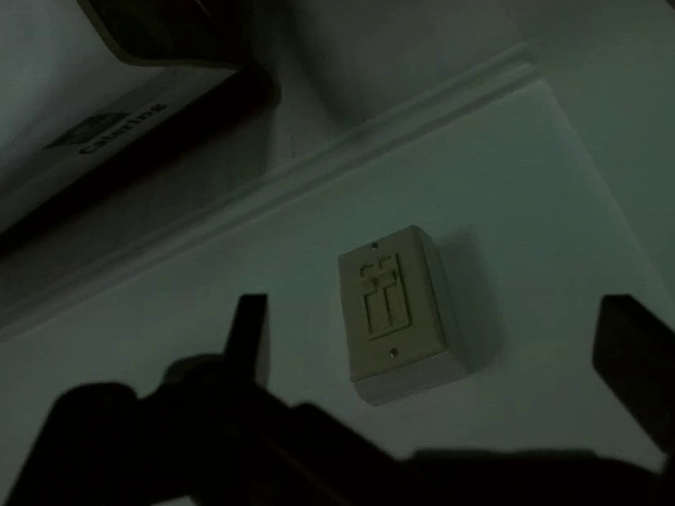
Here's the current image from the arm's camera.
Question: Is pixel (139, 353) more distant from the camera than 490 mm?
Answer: yes

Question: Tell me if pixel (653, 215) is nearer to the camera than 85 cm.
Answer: yes

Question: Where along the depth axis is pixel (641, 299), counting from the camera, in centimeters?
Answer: I'd say 39.0 cm.

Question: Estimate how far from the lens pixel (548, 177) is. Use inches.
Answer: 18.8 in or so.

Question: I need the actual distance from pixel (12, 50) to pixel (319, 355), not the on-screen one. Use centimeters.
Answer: Around 35.1 cm.

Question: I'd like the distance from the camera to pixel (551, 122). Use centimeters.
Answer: Roughly 50.6 cm from the viewpoint.

